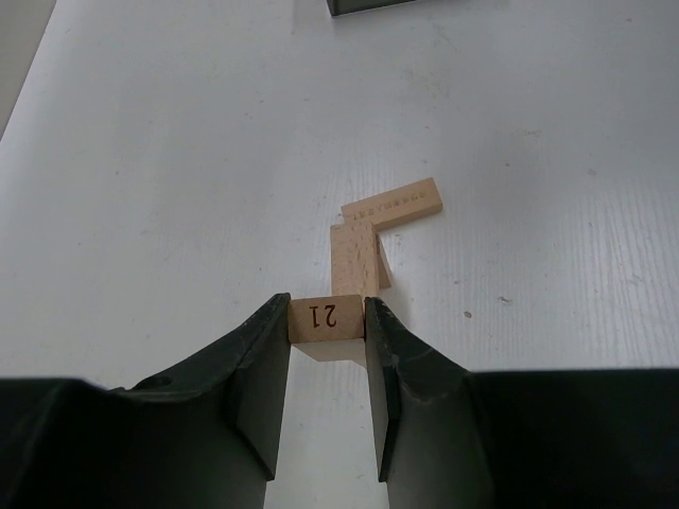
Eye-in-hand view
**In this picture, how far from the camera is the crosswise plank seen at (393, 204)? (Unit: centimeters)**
about 31.7 centimeters

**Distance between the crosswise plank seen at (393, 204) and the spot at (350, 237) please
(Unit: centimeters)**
about 9.5 centimeters

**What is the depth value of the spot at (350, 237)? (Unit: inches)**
about 9.2 inches

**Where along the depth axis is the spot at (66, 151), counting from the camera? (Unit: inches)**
about 16.6 inches

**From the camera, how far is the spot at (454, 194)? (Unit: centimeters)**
about 32.3 centimeters

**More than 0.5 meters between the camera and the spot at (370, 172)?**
no

